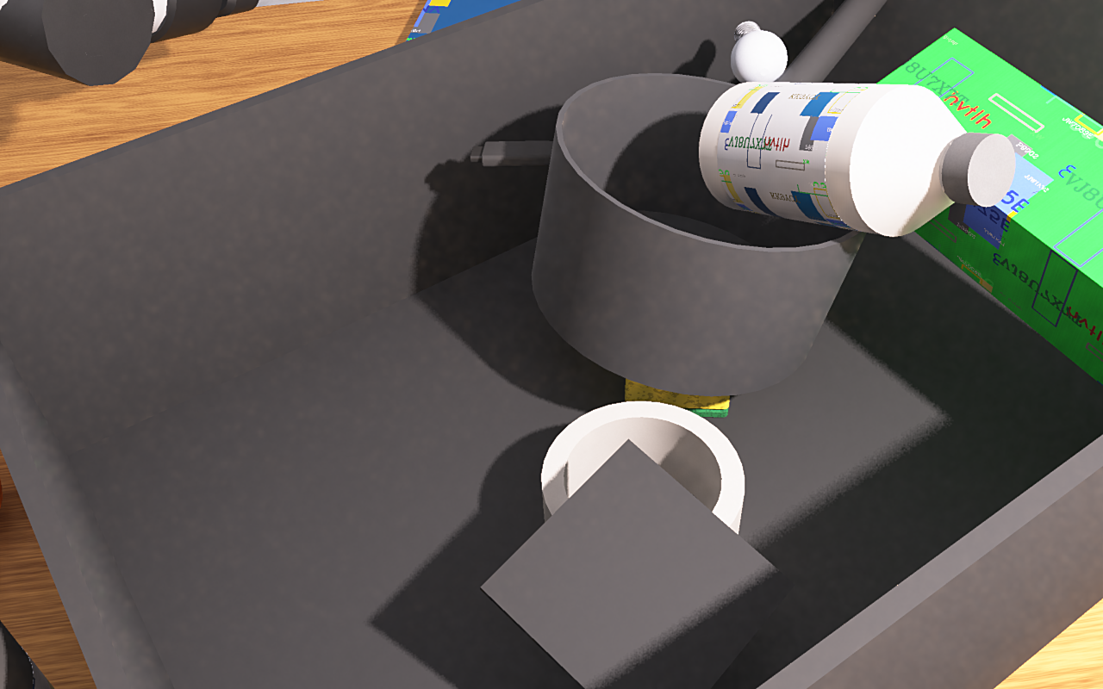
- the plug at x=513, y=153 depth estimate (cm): 57
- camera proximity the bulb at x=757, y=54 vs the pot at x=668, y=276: pot
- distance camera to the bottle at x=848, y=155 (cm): 46
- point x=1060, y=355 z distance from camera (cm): 61
